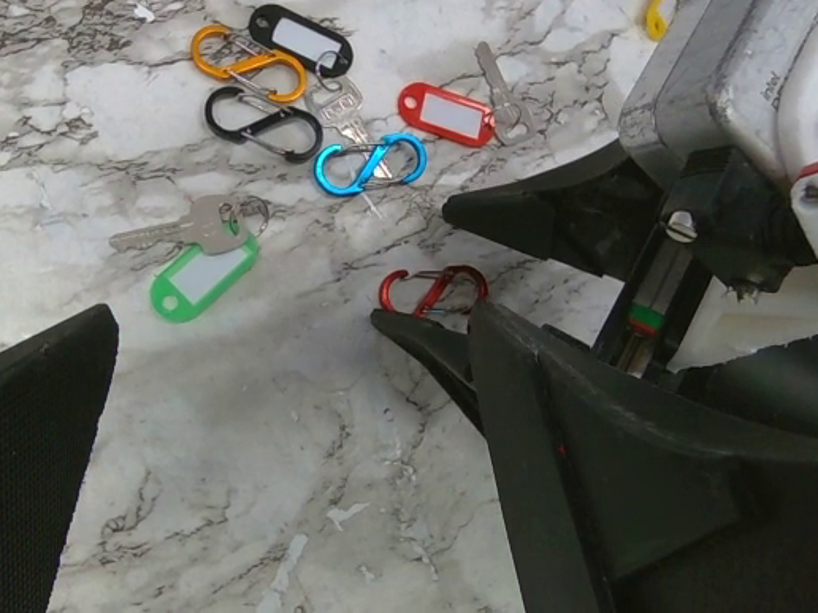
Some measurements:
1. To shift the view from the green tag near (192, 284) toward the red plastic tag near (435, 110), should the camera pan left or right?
right
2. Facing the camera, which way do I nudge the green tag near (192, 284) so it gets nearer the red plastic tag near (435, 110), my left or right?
left
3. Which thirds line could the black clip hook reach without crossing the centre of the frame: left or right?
left
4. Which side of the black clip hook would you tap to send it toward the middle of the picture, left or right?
left
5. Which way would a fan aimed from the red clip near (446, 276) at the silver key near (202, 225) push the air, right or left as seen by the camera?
left
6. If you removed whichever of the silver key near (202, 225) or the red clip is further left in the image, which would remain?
the red clip
